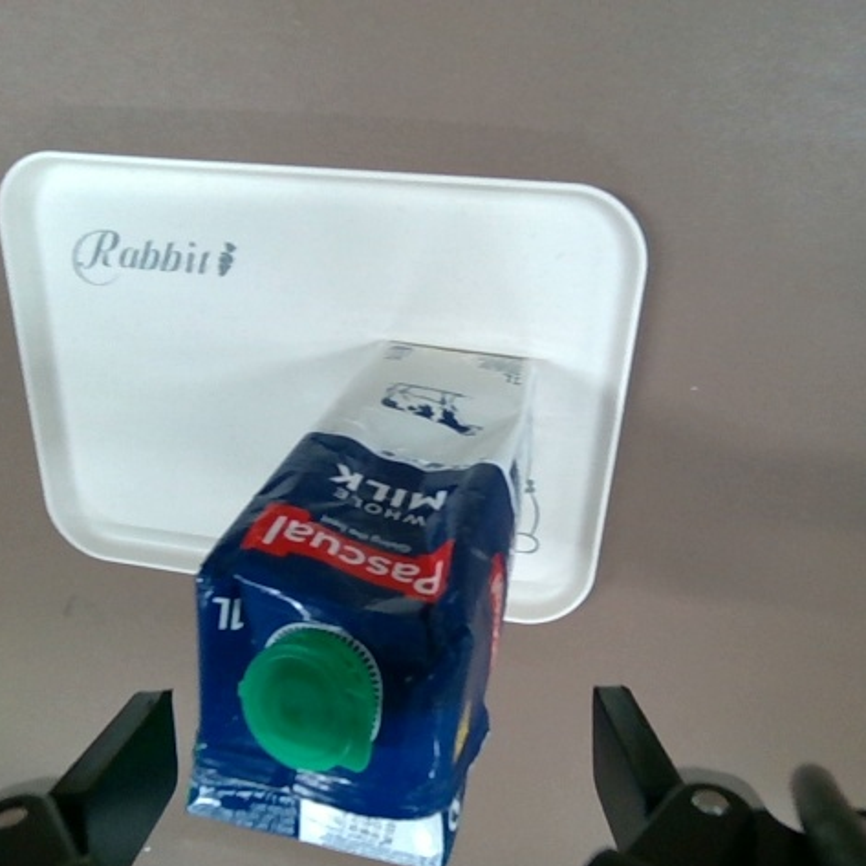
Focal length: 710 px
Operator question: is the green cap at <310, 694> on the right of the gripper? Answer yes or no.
no

